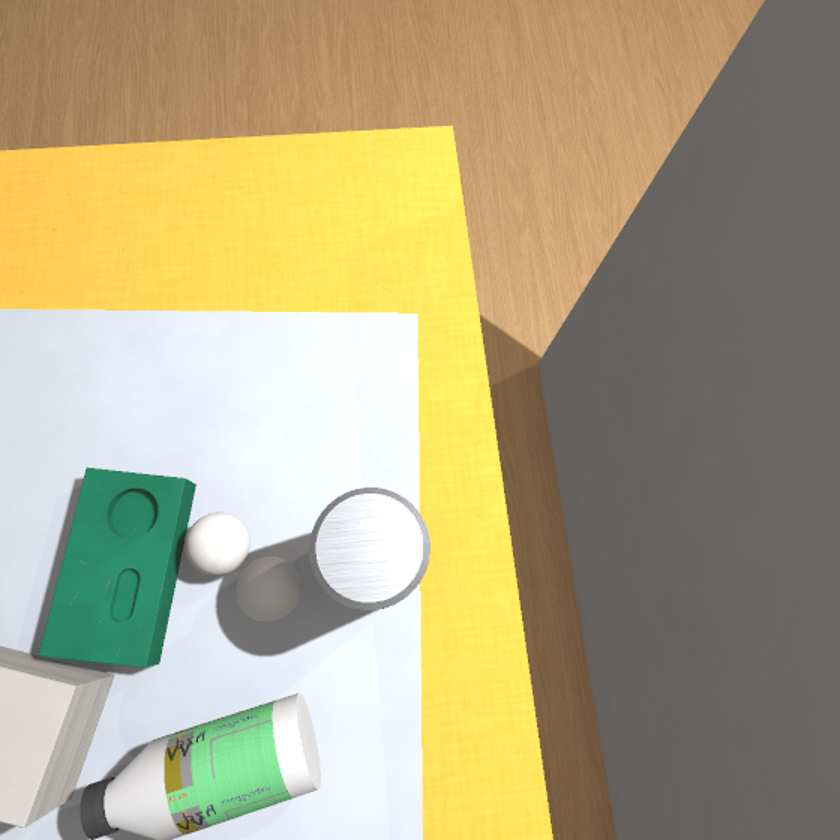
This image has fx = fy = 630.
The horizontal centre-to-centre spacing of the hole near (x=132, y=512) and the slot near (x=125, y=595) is 5.4 cm.
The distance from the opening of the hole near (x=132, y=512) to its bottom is 0.8 cm.
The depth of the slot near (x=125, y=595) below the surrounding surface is 0.5 cm.
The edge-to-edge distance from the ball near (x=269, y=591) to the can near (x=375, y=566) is 2.0 cm.
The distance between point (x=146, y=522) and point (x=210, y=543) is 6.1 cm.
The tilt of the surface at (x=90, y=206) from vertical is 90°.
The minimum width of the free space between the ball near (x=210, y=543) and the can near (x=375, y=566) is 5.4 cm.
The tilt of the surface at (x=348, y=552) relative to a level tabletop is 0°.
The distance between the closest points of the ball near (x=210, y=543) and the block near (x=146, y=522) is 0.8 cm.
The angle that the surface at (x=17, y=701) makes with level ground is 0°.
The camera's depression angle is 74°.
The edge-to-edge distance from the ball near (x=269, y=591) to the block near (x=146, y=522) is 4.8 cm.
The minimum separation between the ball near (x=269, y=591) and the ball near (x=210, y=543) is 0.5 cm.
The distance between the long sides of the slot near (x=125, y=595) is 1.5 cm.
